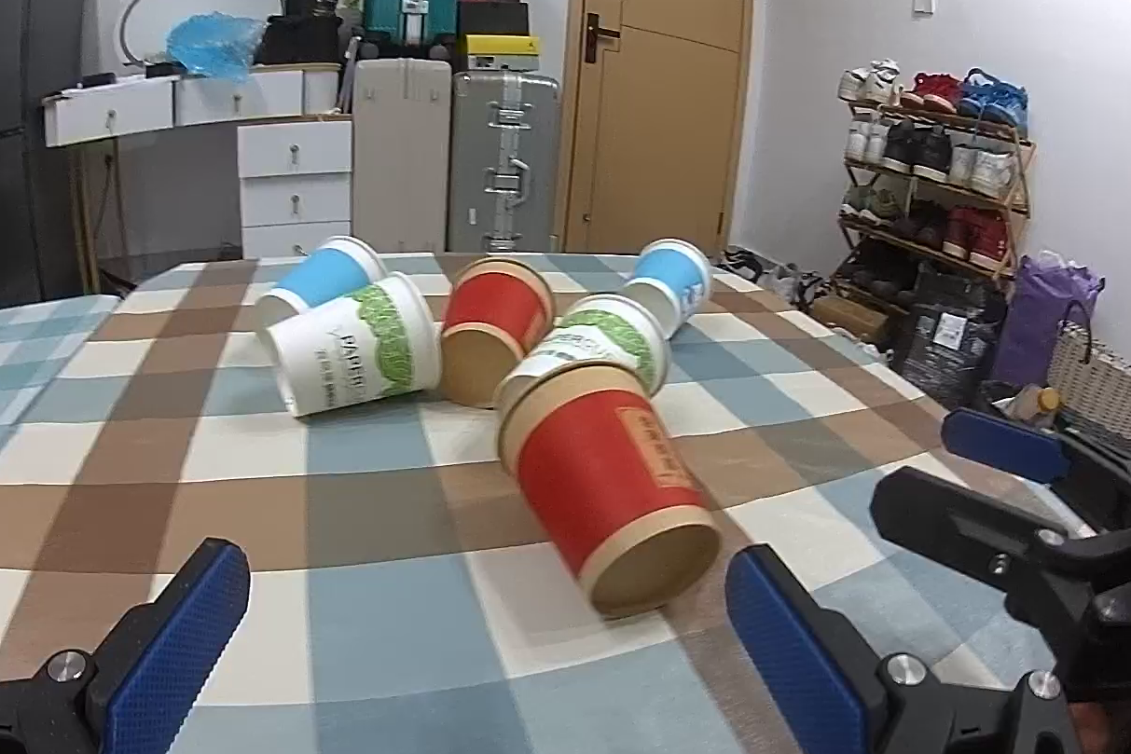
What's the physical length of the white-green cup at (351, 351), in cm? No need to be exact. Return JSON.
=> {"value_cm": 10}
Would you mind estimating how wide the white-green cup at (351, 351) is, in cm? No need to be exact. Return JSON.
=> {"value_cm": 7}
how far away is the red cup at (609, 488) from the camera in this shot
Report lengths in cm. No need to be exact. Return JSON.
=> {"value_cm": 22}
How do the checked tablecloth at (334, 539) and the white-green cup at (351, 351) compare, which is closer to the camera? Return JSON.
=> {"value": "checked tablecloth"}
